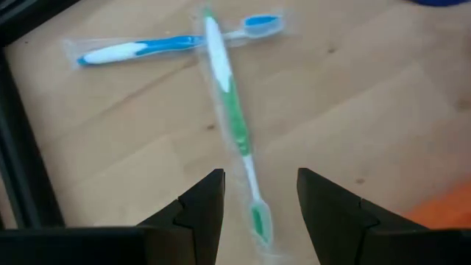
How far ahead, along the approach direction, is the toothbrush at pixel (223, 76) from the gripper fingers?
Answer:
84 millimeters.
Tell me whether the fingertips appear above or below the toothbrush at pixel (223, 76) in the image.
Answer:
Below.
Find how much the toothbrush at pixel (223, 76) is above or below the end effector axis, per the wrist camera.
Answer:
Up 35 millimeters.
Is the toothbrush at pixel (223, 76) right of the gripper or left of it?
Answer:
Left.
